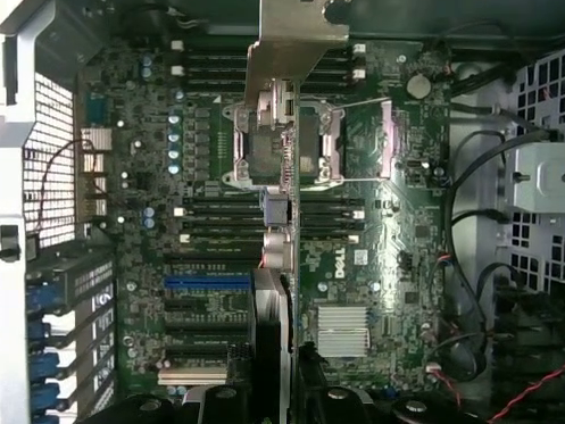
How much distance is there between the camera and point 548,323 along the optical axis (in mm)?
329

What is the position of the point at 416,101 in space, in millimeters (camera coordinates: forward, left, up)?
(390, -114, 94)

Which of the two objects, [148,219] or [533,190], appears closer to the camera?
[533,190]

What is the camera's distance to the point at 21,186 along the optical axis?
0.731ft

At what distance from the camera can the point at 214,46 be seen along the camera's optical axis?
37.2 cm

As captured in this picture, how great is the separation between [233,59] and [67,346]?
254 mm

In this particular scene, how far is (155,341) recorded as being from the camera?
381 mm

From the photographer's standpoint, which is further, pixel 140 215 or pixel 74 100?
pixel 140 215

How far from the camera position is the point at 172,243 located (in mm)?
378

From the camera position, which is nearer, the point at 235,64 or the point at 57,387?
the point at 57,387

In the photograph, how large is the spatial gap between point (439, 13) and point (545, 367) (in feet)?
0.88

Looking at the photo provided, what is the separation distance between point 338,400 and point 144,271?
0.30 meters

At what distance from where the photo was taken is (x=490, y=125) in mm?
408

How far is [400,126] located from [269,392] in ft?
1.00

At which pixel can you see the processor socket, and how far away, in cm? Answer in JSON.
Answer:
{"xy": [329, 143], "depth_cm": 37.9}

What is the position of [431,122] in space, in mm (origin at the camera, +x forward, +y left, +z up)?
(392, -127, 77)

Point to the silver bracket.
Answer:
(295, 40)

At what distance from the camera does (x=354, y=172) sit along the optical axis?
0.39 m

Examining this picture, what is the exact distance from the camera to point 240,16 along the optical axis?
34.2 cm
